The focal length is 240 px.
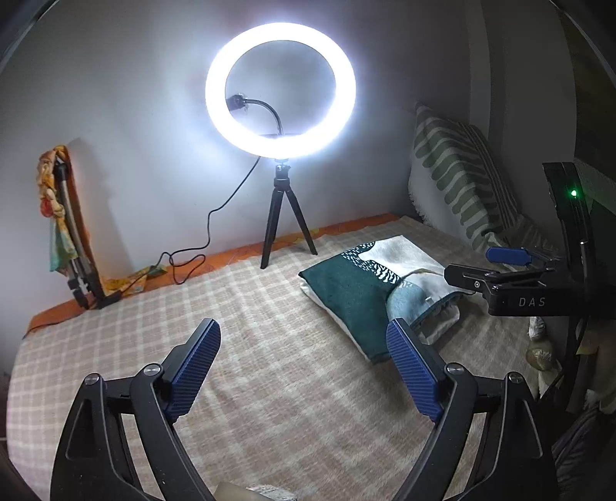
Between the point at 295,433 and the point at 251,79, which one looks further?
the point at 251,79

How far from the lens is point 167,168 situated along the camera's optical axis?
14.37 inches

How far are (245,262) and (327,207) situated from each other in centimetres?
25.2

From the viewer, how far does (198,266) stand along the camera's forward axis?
435 mm

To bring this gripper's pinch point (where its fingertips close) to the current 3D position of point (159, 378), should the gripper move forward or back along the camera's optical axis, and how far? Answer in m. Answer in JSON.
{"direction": "back", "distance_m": 0.069}

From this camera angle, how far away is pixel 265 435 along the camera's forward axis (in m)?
0.187

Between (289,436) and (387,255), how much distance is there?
32.7 centimetres

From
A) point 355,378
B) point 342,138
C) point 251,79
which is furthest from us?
point 342,138

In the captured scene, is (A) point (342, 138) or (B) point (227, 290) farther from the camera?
(A) point (342, 138)

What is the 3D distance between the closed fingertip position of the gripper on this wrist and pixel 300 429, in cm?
16.0

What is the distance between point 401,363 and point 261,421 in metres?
0.193

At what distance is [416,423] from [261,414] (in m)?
0.171

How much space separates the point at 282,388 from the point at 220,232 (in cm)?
35.0

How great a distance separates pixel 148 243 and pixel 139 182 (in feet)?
0.416

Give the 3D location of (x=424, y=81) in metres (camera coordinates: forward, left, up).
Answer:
(0.538, -0.390, 0.565)

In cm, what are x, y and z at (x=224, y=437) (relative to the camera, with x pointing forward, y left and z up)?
(18.1, 8.4, -19.0)

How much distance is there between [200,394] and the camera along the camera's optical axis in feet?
0.728

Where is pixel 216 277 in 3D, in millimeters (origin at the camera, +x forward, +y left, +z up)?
(426, 168, -42)

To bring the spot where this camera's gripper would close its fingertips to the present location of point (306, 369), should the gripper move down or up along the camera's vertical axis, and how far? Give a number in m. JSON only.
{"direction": "down", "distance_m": 0.104}

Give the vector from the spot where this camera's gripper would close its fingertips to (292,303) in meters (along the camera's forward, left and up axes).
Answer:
(0.237, 0.020, -0.042)

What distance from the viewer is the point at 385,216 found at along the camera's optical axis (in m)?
0.685

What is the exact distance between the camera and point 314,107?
1.259ft

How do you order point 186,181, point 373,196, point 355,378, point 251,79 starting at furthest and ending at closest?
1. point 373,196
2. point 186,181
3. point 251,79
4. point 355,378

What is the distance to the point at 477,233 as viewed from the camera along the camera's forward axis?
0.530 metres

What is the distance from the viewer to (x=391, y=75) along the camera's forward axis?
48.1 cm

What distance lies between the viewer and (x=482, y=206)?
20.37 inches

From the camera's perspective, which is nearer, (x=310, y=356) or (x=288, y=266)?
(x=310, y=356)
